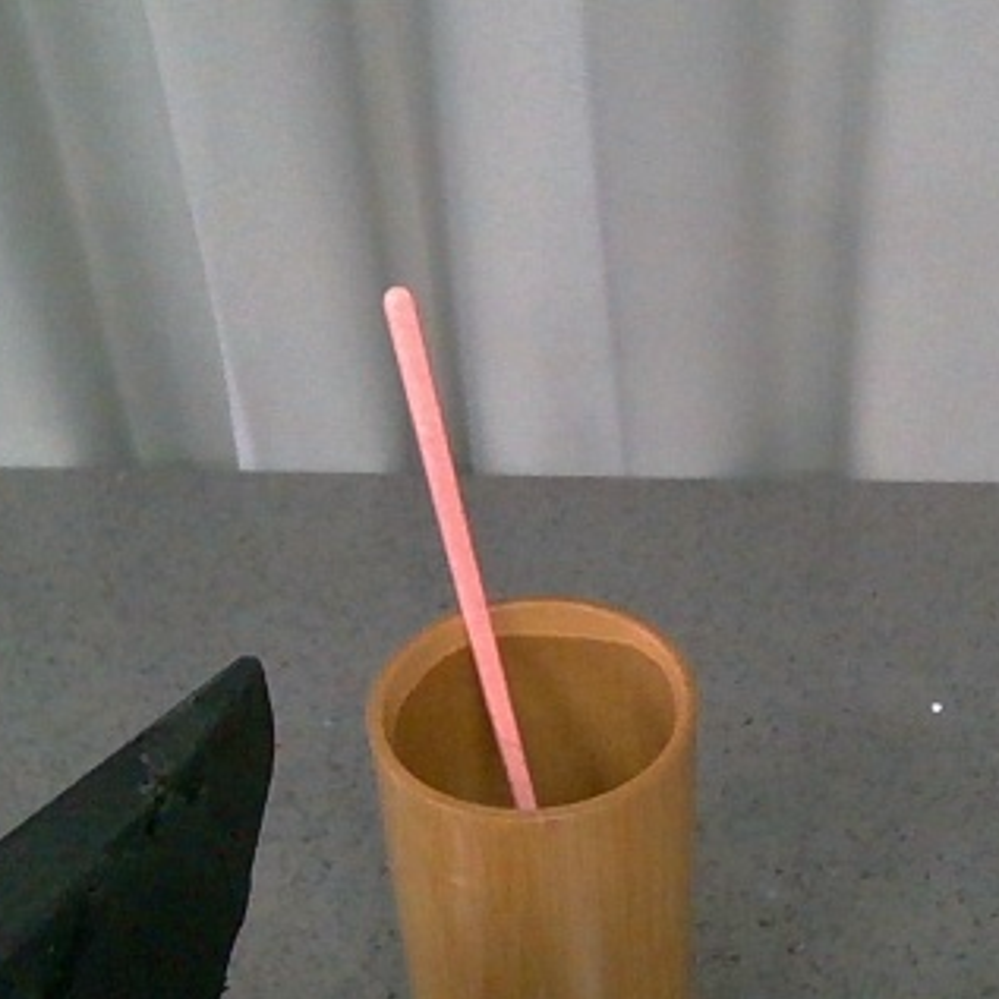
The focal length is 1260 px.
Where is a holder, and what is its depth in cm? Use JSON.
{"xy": [537, 909], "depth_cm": 28.9}
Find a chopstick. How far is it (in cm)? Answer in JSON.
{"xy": [455, 543], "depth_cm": 33.0}
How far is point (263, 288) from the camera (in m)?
0.590
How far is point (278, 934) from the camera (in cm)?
40.1
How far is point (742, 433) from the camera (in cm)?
64.5
